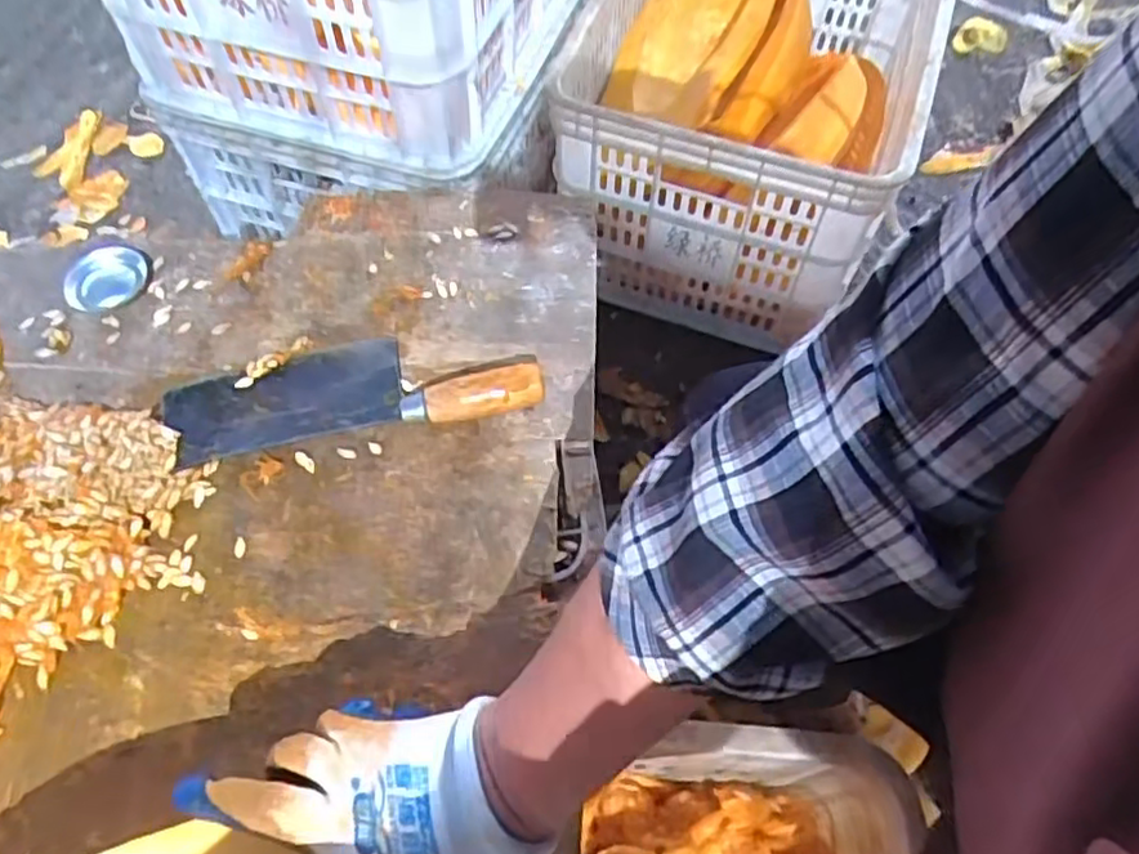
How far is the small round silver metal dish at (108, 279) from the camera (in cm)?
64.2
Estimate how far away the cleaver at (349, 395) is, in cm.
57.5
